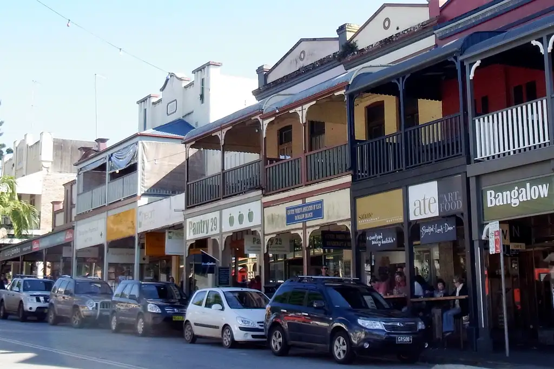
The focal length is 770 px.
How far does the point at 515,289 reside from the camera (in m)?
19.5

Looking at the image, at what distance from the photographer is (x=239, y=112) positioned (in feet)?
83.4

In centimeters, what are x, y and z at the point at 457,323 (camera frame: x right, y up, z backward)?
(403, -310, -1708)

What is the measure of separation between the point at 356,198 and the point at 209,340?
5688 mm

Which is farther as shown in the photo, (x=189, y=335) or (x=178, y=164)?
(x=178, y=164)

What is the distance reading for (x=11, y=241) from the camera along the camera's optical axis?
157 feet

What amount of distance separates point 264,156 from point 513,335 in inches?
371

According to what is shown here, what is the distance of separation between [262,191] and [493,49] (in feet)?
32.7

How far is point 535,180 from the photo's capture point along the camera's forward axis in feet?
50.1

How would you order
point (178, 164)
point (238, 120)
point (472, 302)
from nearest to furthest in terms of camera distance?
point (472, 302) < point (238, 120) < point (178, 164)

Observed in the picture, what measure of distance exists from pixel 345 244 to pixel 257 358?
20.5 ft

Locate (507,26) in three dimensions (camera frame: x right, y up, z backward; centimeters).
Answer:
(549, 377, -1830)

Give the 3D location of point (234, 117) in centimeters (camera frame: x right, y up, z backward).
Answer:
(-140, 221, -2536)

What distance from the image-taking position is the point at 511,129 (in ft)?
52.3

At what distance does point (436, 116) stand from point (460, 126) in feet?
13.0

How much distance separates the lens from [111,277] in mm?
38906

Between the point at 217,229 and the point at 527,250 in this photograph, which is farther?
the point at 217,229

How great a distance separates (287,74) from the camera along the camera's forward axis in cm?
2803

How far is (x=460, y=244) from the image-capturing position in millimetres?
20391

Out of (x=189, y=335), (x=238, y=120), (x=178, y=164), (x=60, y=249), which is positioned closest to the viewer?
(x=189, y=335)

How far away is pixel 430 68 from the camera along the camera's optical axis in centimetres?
1912

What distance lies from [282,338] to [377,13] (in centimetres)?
1152

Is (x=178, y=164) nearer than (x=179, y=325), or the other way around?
(x=179, y=325)
